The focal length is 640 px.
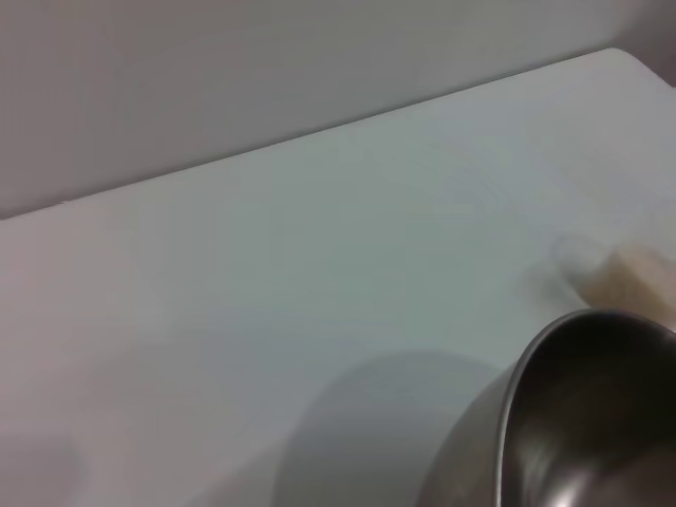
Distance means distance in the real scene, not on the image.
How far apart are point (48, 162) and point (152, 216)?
0.061 m

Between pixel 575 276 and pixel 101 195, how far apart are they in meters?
0.302

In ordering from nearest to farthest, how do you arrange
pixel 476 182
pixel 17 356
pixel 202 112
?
pixel 17 356 < pixel 202 112 < pixel 476 182

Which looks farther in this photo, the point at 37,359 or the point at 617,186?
the point at 617,186

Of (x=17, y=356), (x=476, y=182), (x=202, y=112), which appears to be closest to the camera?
(x=17, y=356)

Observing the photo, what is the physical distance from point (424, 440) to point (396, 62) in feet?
0.851

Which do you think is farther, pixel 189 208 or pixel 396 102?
pixel 396 102

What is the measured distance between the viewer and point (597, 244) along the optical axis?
45.9cm

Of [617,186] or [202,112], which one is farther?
[617,186]

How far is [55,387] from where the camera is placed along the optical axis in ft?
0.941

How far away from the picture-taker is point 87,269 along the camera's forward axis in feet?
1.078

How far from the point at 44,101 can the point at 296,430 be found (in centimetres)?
19.2

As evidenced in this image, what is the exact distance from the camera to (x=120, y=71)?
0.311 m

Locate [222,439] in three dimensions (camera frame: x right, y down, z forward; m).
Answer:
(-0.050, 0.084, 0.295)

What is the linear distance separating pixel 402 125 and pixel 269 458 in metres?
0.282

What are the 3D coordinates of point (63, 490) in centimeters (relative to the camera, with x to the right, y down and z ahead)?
(-10.8, 9.5, 26.2)

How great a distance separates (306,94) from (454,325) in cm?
17.4

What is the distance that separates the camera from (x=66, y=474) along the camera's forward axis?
0.266 metres

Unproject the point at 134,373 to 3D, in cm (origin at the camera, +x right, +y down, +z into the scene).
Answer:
(-9.2, 5.5, 30.2)

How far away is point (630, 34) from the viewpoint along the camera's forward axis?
66.9cm

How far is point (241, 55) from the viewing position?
0.352 meters

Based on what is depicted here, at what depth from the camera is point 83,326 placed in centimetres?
30.9

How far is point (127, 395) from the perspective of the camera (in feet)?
0.967
